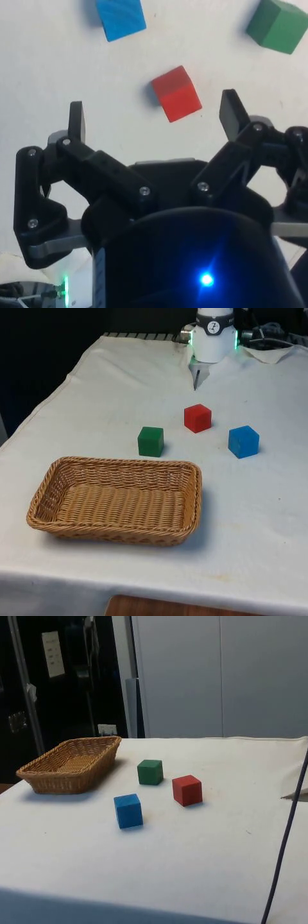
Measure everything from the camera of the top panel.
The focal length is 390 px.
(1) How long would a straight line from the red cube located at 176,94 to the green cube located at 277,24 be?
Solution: 0.145 m
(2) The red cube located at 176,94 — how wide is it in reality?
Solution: 0.051 m
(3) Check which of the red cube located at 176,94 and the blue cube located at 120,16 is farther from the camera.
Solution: the red cube
